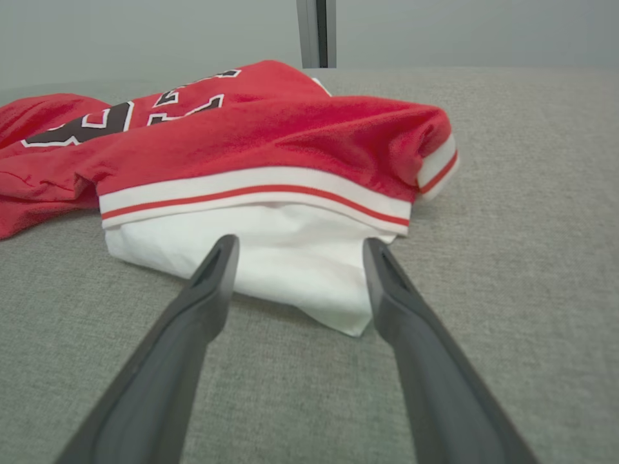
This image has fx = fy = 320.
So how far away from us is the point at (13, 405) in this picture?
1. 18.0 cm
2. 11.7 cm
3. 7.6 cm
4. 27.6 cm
2
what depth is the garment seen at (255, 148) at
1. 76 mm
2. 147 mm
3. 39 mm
2
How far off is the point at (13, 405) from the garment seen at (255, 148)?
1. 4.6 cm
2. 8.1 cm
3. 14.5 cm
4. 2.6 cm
3
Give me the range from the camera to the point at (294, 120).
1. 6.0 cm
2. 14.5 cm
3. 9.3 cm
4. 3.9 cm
2
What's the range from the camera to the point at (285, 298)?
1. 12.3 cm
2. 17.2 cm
1
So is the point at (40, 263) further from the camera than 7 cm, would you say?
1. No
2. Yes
2
